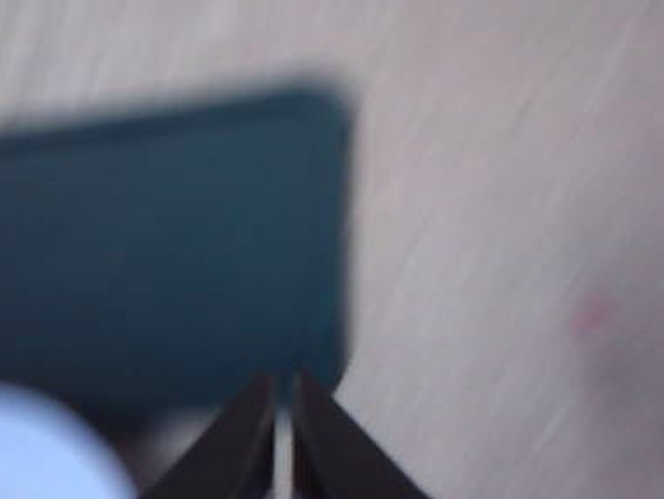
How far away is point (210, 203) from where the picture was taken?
33.7cm

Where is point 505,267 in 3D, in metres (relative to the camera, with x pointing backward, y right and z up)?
(-0.294, 0.063, -0.006)

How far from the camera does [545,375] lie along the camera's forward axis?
27.3 cm

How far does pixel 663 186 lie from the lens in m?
0.290

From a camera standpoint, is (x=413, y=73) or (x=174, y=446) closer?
(x=174, y=446)

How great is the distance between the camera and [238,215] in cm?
33.0

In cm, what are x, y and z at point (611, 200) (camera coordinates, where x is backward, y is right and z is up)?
(-29.4, 10.1, 1.8)

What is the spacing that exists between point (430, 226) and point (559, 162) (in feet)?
0.178

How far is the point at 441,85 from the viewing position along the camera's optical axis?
13.32 inches

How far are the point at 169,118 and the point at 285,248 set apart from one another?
0.324 feet

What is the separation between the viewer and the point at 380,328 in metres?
0.297

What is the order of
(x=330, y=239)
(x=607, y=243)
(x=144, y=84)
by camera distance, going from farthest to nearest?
(x=144, y=84)
(x=330, y=239)
(x=607, y=243)

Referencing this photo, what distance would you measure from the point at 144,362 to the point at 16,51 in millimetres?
223

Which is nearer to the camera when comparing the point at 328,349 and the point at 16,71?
the point at 328,349

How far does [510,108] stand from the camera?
0.324 metres

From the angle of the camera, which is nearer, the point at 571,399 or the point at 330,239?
the point at 571,399

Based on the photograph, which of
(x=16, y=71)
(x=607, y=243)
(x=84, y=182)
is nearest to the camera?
(x=607, y=243)

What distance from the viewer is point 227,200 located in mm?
335

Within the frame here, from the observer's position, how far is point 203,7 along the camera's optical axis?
40.1cm

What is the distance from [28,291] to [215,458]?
0.912 ft

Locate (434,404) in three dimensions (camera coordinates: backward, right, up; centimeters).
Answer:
(-27.9, 3.5, -5.4)

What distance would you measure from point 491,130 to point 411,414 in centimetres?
12.0

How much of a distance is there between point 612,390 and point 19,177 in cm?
28.0
